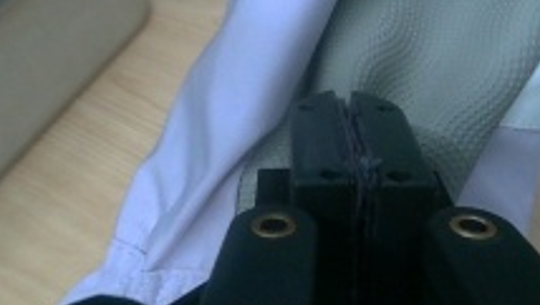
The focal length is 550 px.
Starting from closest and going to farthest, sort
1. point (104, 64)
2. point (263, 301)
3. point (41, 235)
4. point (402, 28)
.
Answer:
point (263, 301) < point (402, 28) < point (41, 235) < point (104, 64)

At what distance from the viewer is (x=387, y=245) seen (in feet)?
0.256

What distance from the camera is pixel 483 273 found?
0.209 ft

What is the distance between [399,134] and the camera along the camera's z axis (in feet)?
0.293

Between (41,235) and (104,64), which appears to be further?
(104,64)

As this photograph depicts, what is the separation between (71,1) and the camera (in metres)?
0.254

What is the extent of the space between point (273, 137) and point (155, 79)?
5.82 inches

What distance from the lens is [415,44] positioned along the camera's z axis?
5.44 inches

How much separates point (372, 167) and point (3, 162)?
0.234m

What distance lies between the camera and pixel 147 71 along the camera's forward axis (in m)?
0.287

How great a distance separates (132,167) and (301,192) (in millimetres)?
191

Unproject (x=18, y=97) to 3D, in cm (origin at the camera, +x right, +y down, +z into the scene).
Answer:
(-11.6, -2.6, 25.5)

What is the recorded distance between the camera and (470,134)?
0.131m

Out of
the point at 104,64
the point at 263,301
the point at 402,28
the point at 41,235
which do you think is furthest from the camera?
the point at 104,64

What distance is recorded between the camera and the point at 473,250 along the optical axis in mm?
68

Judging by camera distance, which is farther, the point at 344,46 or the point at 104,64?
the point at 104,64

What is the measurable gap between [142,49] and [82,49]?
3.5cm

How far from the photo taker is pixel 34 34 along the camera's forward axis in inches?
9.63

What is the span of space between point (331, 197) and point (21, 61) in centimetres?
21.1

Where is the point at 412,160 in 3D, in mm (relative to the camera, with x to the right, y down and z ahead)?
(21, 1, 82)

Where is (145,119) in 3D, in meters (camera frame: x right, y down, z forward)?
(-0.061, -0.016, 0.271)

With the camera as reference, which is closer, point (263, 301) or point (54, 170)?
point (263, 301)

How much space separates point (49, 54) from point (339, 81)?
0.168 metres
